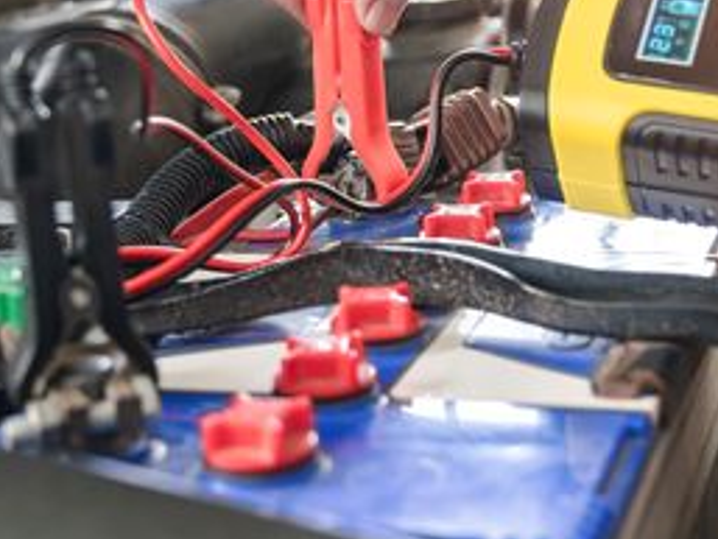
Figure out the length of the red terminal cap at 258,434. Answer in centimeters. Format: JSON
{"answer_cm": 3.4}
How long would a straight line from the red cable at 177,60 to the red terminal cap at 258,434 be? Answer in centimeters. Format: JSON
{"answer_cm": 29.5}
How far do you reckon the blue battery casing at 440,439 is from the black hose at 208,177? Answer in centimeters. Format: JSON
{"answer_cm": 26.7}
